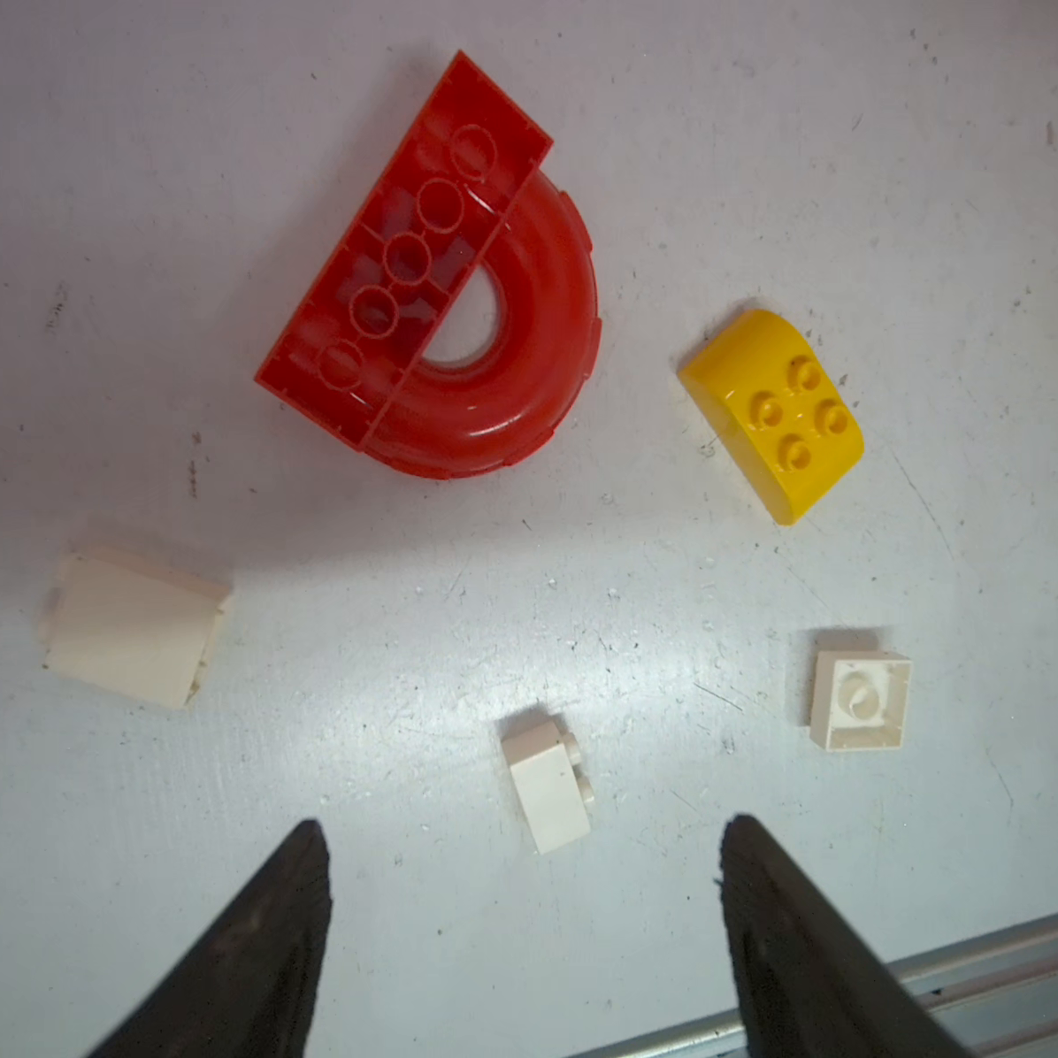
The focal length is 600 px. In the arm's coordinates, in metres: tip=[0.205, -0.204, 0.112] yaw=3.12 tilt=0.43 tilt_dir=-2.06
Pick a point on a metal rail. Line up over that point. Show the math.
Metal rail: at (1041, 927)
Going straight down, the gripper lands at: (452, 659)
Gap right in the image: about 0.248 m
Gap up in the image: about -0.125 m
Image right, in the arm's axes = (cos(yaw), sin(yaw)) = (cos(3.12), sin(3.12)) = (-1.000, 0.022)
Image up, in the arm's axes = (-sin(yaw), cos(yaw)) = (-0.022, -1.000)
Move = gap right * image right + gap up * image up = 0.248 * (-1.000, 0.022) + (-0.125) * (-0.022, -1.000) = (-0.245, 0.130) m
Goal = tip + move = (0.205, -0.204) + (-0.245, 0.130) = (-0.040, -0.074) m
Distance to move = sqrt((-0.245)^2 + 0.130^2) = 0.277 m
Lined up before moving (within 0.02 m)? 0.277 >= 0.02, so no
